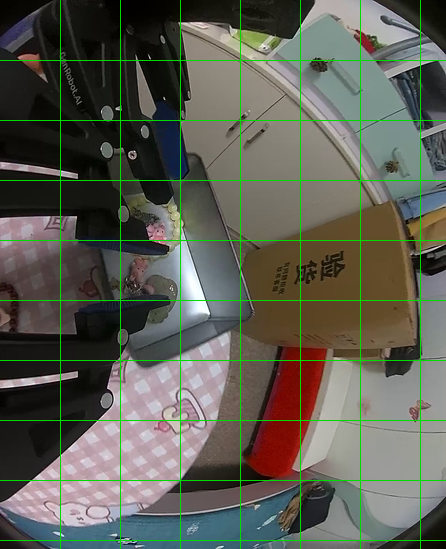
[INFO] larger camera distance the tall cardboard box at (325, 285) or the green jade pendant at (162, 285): The tall cardboard box.
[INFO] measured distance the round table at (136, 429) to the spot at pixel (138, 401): 0.031 metres.
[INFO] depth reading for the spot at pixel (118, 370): 0.156 metres.
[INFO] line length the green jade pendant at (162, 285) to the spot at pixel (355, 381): 1.294 metres.
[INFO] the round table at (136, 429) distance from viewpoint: 0.149 metres.
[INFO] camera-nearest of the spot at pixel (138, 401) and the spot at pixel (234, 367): The spot at pixel (138, 401).
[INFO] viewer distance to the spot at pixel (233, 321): 0.158 metres.
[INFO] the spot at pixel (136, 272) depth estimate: 0.178 metres.
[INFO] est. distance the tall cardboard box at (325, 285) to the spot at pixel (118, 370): 0.688 metres.
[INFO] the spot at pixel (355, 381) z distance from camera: 0.929 metres.
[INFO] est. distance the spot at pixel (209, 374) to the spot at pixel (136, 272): 0.123 metres.
